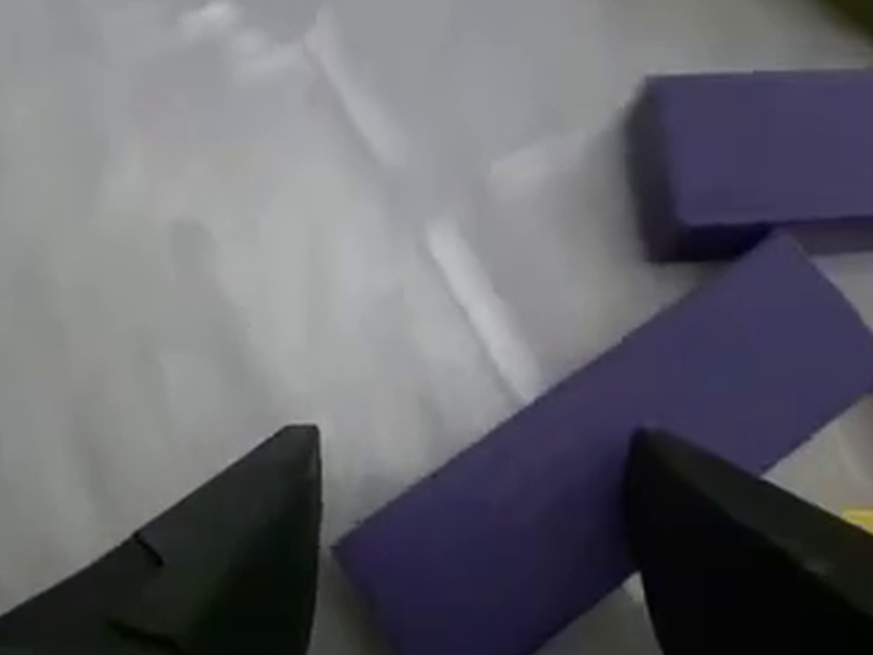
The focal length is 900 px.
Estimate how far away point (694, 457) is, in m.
0.10
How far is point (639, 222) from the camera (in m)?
0.14
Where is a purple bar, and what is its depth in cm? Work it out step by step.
Location: (612, 454)
Edges: (386, 635), (833, 286)
Apparent span = √((833 - 386)² + (635 - 286)²) = 567 px
Real span ≈ 7.4 cm
Depth = focal length · real span / apparent span = 900 · 7.4 / 567 = 11.7 cm
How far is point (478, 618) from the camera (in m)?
0.11
